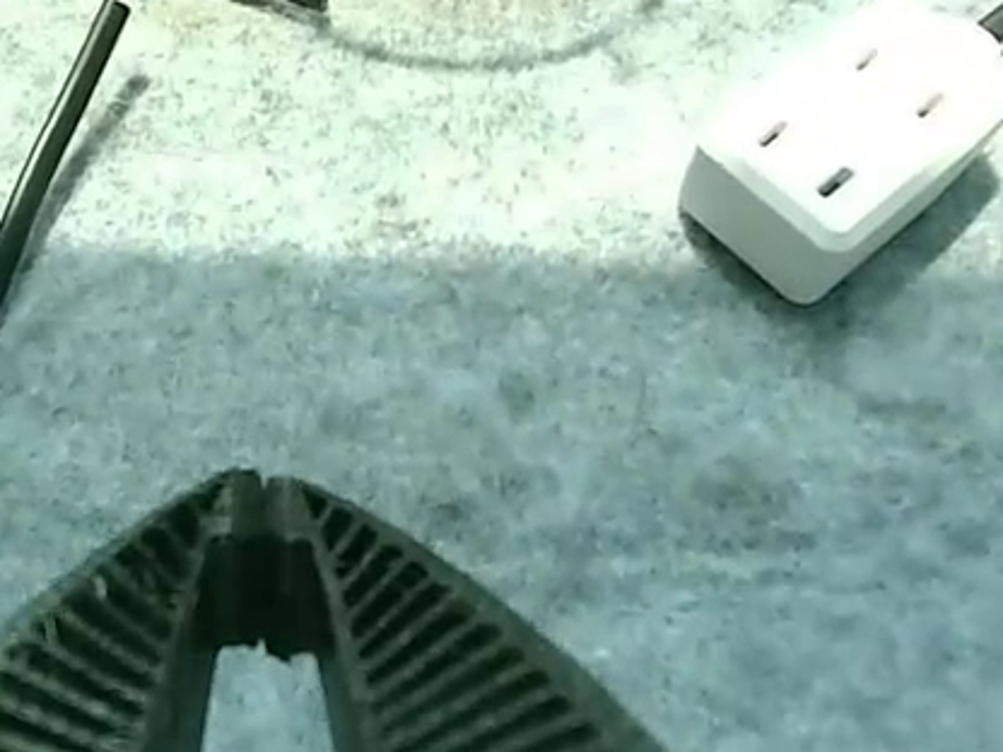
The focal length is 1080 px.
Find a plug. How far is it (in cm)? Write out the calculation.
Position in the image: (811, 167)
Edges: (727, 245), (971, 22)
Size in pixels = sqrt((971 - 727)**2 + (245 - 22)**2) = 331 px
True size ~ 5.4 cm
Depth = focal length * true size / size in pixels = 1080 * 5.4 / 331 = 17.6 cm
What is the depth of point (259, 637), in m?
0.11
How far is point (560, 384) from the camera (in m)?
0.17
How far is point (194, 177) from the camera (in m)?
0.20
